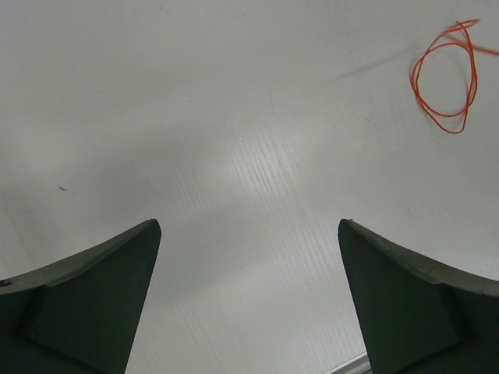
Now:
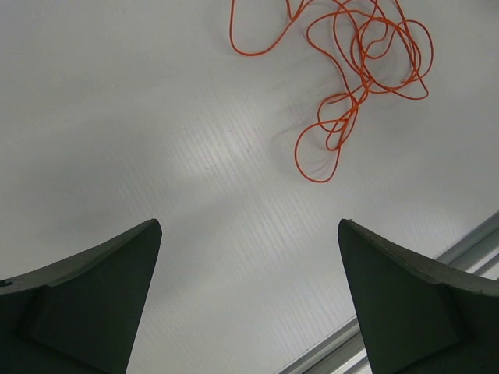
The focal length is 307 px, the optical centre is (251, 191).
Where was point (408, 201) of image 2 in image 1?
[453, 230]
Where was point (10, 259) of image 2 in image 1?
[83, 240]
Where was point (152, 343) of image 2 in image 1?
[191, 334]
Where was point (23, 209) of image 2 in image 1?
[99, 198]
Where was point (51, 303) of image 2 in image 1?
on the gripper
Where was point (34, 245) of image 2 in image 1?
[104, 231]
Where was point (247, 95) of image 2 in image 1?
[301, 114]
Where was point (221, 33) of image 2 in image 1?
[283, 57]
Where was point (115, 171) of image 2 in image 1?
[178, 173]
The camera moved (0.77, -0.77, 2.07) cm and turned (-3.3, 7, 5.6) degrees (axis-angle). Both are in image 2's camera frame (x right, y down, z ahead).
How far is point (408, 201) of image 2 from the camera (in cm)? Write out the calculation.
In image 1: (453, 230)
Lens distortion: small
With the camera's turn undone = (453, 230) rotated by (3.3, -7, -5.6) degrees = (404, 193)
Shift in y = 193 - 201 = -8 px, too small to triangulate
Estimated depth ~ 33.2 cm
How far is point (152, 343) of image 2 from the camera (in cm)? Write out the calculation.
In image 1: (191, 334)
Lens distortion: small
With the camera's turn undone = (191, 334) rotated by (3.3, -7, -5.6) degrees = (167, 324)
Shift in y = 324 - 343 = -19 px
Pixels from centre = 324 - 191 = 133 px
Depth = (focal length * move down - pixels from centre * move ahead) / shift = (307 * (-0.77) - 133 * 2.07) / (-19) = (-236.39 - 275.31) / (-19) = -511.7 / (-19) = 26.9 cm
